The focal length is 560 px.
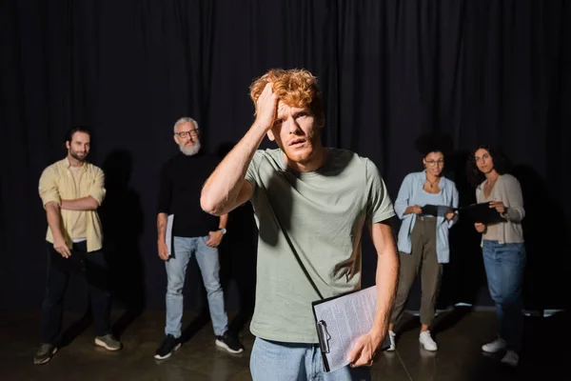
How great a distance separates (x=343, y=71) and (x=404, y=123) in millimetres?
682

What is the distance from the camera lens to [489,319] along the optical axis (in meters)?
4.68

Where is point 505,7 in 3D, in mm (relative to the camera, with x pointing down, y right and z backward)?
(-1526, 1835, -4668)

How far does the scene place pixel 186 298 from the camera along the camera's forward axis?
489 cm

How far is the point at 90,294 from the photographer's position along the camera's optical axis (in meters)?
3.93

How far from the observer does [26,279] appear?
4953 mm

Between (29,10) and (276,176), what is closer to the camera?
(276,176)

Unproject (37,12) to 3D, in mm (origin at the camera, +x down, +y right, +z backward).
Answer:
(-1505, -2103, -4754)

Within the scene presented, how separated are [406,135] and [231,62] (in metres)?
1.61

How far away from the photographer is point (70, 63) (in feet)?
15.6

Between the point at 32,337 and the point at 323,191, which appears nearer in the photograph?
the point at 323,191

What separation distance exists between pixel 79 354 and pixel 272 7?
3081 millimetres

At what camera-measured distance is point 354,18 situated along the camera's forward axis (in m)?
4.68

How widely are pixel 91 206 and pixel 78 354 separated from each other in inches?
41.5

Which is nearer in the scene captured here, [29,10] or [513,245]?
[513,245]

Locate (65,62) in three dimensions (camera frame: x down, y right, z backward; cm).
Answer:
(-109, -187, -477)

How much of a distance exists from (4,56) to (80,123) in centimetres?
87

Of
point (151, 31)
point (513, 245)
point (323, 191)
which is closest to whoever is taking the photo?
point (323, 191)

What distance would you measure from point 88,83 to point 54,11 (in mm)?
659

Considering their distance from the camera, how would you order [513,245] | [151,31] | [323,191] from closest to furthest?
[323,191], [513,245], [151,31]

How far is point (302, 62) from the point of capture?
4.67m

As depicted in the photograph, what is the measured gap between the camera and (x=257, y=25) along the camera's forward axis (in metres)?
4.69

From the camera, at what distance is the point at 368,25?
4695 mm
